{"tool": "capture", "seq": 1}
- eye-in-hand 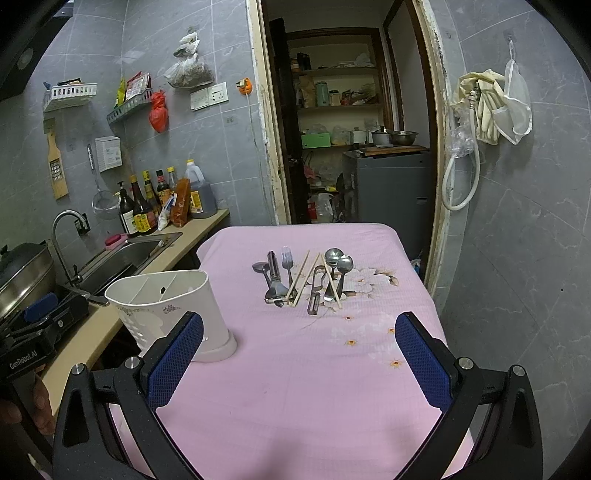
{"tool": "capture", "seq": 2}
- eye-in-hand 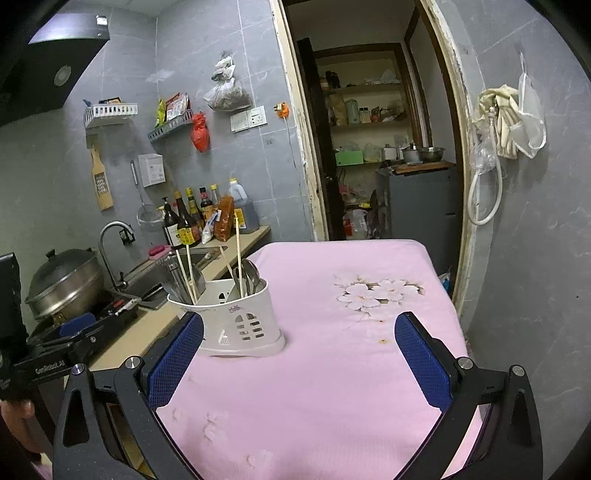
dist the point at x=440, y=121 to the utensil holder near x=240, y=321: 179 centimetres
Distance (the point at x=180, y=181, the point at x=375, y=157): 170 centimetres
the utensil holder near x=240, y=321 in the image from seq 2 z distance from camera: 34 centimetres
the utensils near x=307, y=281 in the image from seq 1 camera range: 46 centimetres
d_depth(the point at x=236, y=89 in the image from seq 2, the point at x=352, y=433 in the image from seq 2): 56 centimetres
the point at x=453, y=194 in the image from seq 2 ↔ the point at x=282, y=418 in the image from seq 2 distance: 142 centimetres
